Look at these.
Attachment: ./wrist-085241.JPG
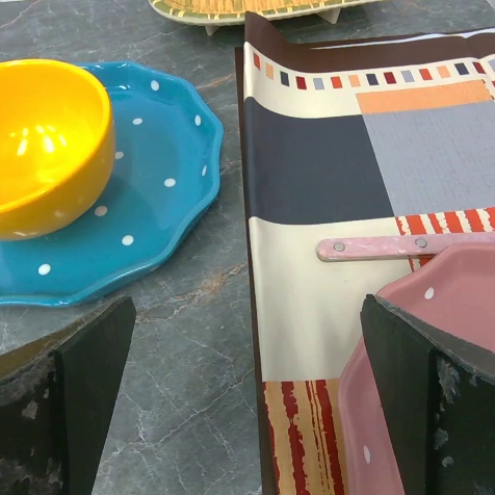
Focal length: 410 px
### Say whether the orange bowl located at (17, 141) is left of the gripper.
yes

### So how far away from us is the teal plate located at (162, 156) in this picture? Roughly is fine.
I'd estimate 11 inches.

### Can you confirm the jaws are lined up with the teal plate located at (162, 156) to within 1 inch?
no

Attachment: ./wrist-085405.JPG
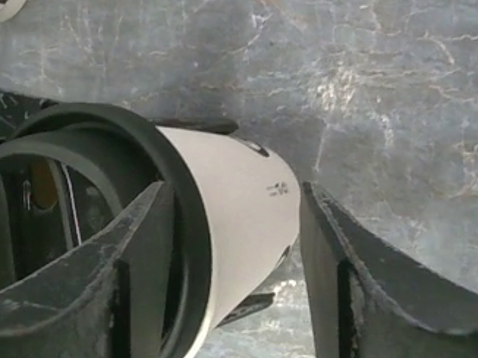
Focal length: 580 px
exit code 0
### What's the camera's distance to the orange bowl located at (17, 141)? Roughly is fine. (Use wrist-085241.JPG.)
About 9 inches from the camera.

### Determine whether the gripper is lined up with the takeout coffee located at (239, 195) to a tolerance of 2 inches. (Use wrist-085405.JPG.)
yes

